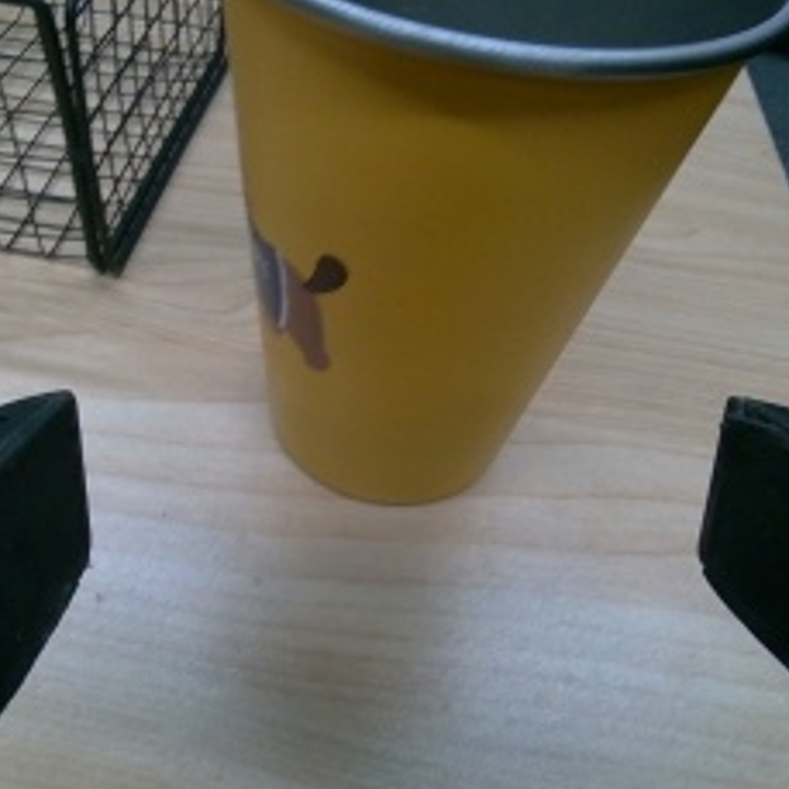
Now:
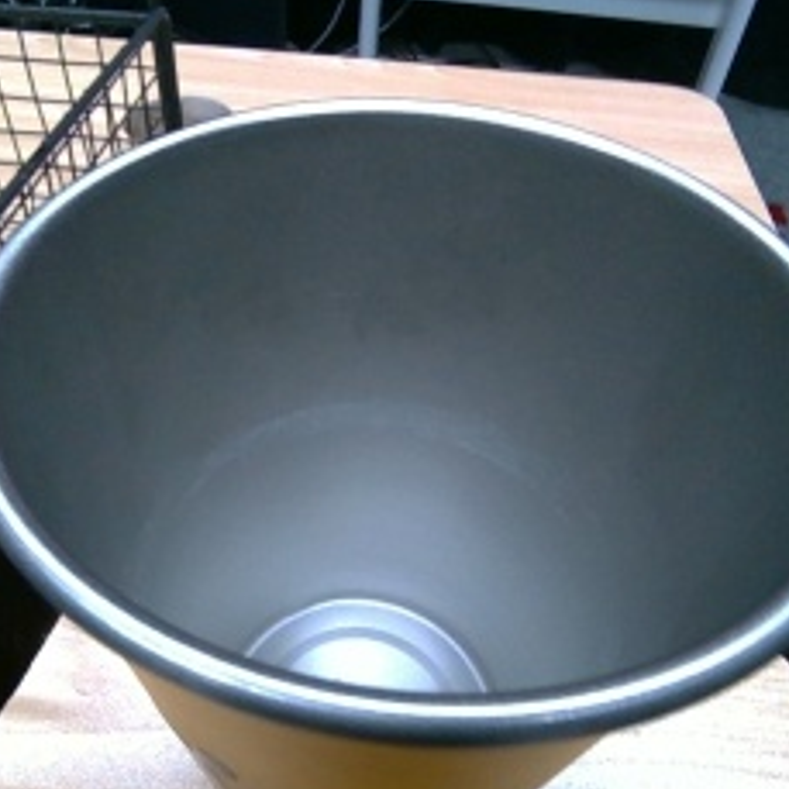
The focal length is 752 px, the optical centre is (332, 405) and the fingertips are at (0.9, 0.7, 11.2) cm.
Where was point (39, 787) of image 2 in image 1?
[131, 432]
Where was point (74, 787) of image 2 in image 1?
[160, 433]
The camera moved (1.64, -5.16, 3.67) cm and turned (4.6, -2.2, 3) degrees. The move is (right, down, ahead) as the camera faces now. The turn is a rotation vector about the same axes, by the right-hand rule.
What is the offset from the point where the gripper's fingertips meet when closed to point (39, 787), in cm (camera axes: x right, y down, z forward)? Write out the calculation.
In image 1: (131, 432)
Lens distortion: small
Without the rotation = (131, 432) rotated by (-4.6, 2.2, -3) degrees = (164, 502)
Shift in y = 502 - 787 = -285 px
Pixels from centre = 502 - 405 = 97 px
Depth = (focal length * move down - pixels from centre * move ahead) / shift = (752 * (-5.16) - 97 * 3.67) / (-285) = (-3880.32 - 355.99) / (-285) = -4236.31 / (-285) = 14.9 cm
Right of the camera = (x - centre x) * depth / focal length = (39 - 332) * 14.9 / 752 = -5.8 cm
Down from the camera = (y - centre y) * depth / focal length = (787 - 405) * 14.9 / 752 = 7.6 cm
Offset = (right, down, depth) - fingertips = (-5.8, 7.6, 14.9) - (0.9, 0.7, 11.2) = (-6.7, 6.9, 3.7) cm
If I closed now, would that point be between the fingertips? no
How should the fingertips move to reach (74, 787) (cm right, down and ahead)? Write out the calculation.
In image 1: (160, 433)
Lens distortion: small
Without the rotation = (160, 433) rotated by (-4.6, 2.2, -3) degrees = (192, 502)
Shift in y = 502 - 787 = -285 px
Pixels from centre = 502 - 405 = 97 px
Depth = (focal length * move down - pixels from centre * move ahead) / shift = (752 * (-5.16) - 97 * 3.67) / (-285) = (-3880.32 - 355.99) / (-285) = -4236.31 / (-285) = 14.9 cm
Right of the camera = (x - centre x) * depth / focal length = (74 - 332) * 14.9 / 752 = -5.1 cm
Down from the camera = (y - centre y) * depth / focal length = (787 - 405) * 14.9 / 752 = 7.6 cm
Offset = (right, down, depth) - fingertips = (-5.1, 7.6, 14.9) - (0.9, 0.7, 11.2) = (-6.0, 6.9, 3.7) cm
If I closed now, would that point be between the fingertips? no
